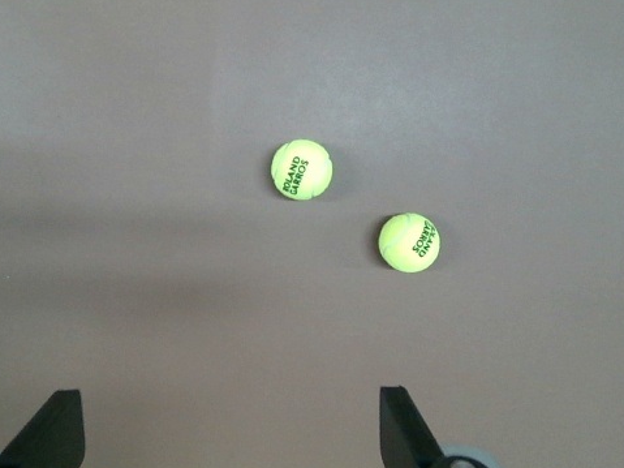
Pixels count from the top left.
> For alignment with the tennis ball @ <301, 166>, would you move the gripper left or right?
Right
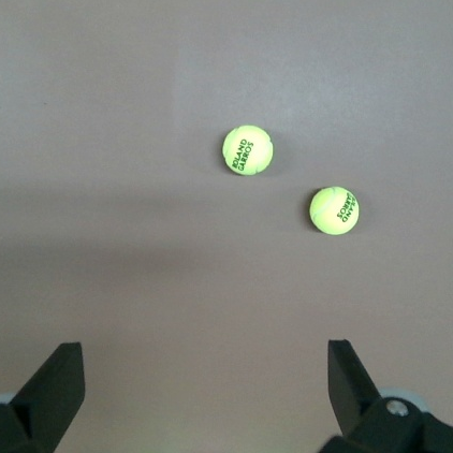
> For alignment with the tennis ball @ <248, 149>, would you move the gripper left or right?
Right
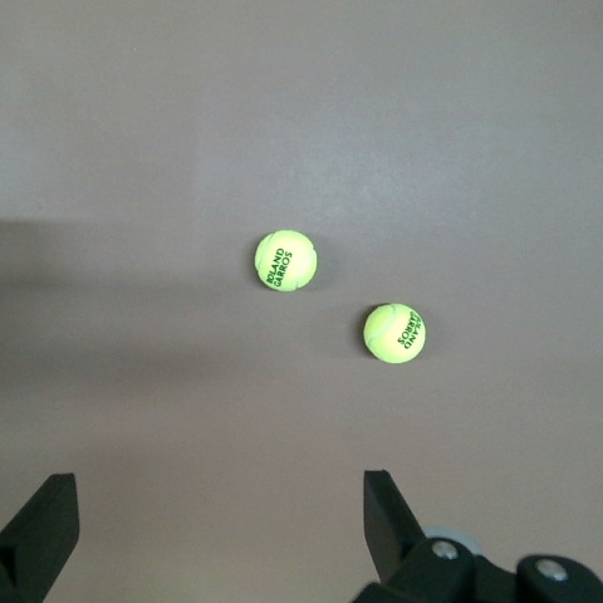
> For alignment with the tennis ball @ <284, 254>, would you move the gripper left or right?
Right
